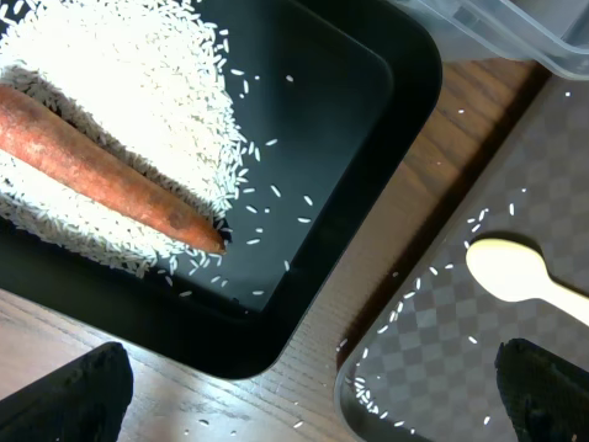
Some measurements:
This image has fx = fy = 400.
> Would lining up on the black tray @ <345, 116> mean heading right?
yes
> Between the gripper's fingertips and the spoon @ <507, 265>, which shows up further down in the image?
the gripper's fingertips
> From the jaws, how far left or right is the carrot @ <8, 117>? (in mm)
left by 128 mm
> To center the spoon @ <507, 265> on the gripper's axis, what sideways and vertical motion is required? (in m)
right by 0.117 m; down by 0.055 m
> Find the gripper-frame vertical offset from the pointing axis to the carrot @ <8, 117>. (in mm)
up by 38 mm
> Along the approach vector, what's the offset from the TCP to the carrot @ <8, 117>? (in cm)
9.9 cm
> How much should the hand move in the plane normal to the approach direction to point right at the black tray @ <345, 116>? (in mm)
right by 18 mm; up by 30 mm
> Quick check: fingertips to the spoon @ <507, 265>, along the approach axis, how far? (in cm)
13.0 cm
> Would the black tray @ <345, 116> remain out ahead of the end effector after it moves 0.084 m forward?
yes
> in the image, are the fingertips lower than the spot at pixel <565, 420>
no
